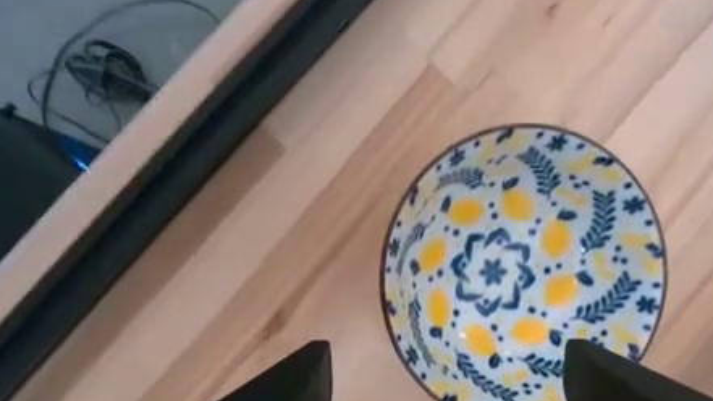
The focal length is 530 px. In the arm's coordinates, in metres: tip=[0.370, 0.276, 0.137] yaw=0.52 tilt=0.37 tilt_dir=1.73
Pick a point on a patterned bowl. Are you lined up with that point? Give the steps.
Patterned bowl: at (521, 272)
Spot straight below the gripper: (399, 326)
Gap right in the image ≈ 0.066 m
Gap up in the image ≈ 0.021 m
Image right, in the arm's axes = (cos(yaw), sin(yaw)) = (cos(0.52), sin(0.52)) = (0.868, 0.497)
Image up, in the arm's axes = (-sin(yaw), cos(yaw)) = (-0.497, 0.868)
Move = gap right × image right + gap up × image up = 0.066 × (0.868, 0.497) + 0.021 × (-0.497, 0.868) = (0.047, 0.051) m
New position = tip + move = (0.370, 0.276) + (0.047, 0.051) = (0.417, 0.327) m
Length of the move = √(0.047² + 0.051²) = 0.069 m
Lined up (within 0.02 m)? 0.069 ≥ 0.02, so no
